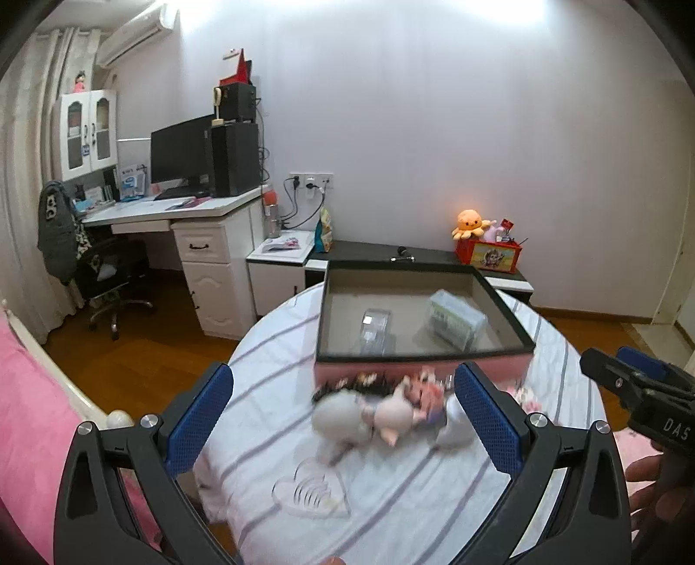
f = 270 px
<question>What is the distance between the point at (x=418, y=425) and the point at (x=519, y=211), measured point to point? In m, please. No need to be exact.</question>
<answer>1.54 m</answer>
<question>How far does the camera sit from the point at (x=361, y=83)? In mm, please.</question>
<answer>1099 mm</answer>
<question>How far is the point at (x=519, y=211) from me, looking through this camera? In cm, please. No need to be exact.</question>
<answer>129 cm</answer>
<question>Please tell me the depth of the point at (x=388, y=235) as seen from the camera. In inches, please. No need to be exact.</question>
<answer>59 in</answer>
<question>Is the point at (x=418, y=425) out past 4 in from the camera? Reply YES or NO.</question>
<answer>YES</answer>
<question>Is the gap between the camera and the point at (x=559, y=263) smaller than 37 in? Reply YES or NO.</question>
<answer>NO</answer>
